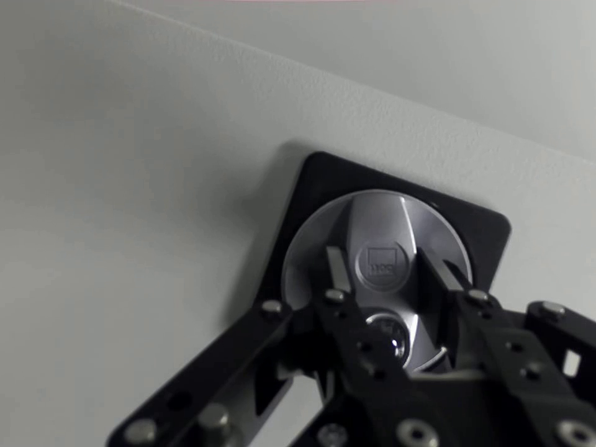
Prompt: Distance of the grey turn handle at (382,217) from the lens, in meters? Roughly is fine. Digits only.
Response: 0.18

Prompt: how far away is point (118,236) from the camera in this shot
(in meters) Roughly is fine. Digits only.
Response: 0.20

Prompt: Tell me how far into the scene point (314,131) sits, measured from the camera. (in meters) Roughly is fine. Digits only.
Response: 0.20

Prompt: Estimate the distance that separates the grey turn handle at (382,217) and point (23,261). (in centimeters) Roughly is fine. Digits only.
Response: 17

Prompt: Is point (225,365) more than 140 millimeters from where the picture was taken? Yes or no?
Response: No

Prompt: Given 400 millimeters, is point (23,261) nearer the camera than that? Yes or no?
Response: Yes

